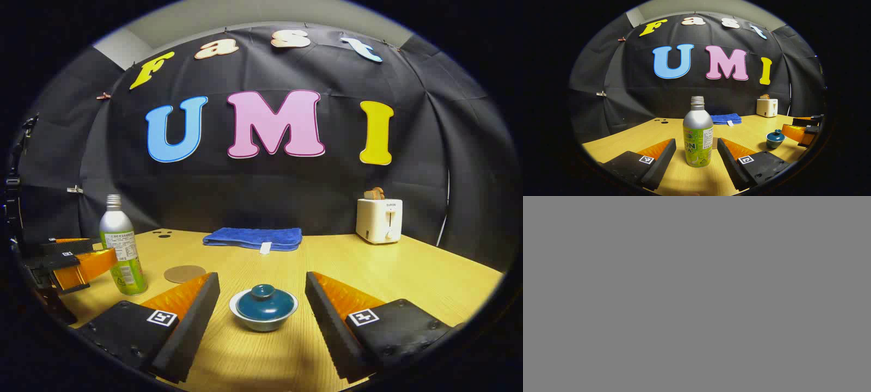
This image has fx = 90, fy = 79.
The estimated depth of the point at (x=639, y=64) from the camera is 50.4 cm.
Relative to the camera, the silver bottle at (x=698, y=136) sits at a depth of 14.2 cm.
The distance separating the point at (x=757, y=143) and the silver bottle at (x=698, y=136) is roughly 24.2 cm.
